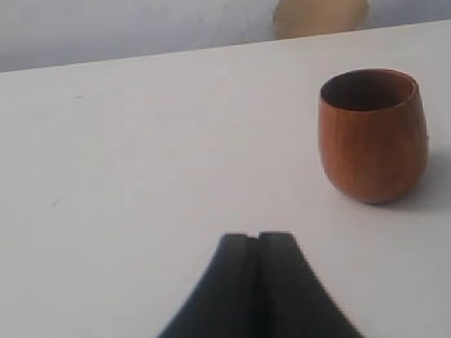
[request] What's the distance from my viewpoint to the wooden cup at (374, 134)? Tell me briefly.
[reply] Looking through the camera, the wooden cup at (374, 134) is about 40.1 centimetres away.
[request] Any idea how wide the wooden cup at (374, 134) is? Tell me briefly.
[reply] A gripper closing on the wooden cup at (374, 134) needs an opening of about 7.1 centimetres.
